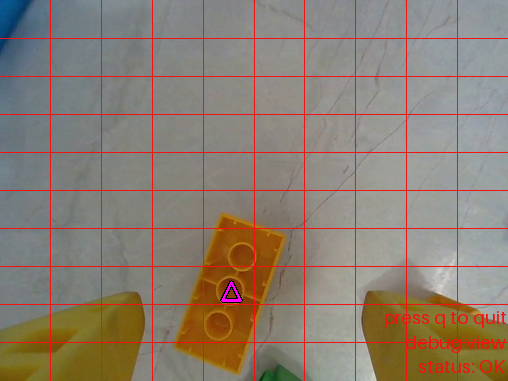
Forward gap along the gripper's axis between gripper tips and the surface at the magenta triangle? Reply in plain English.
Something like 1.5in.
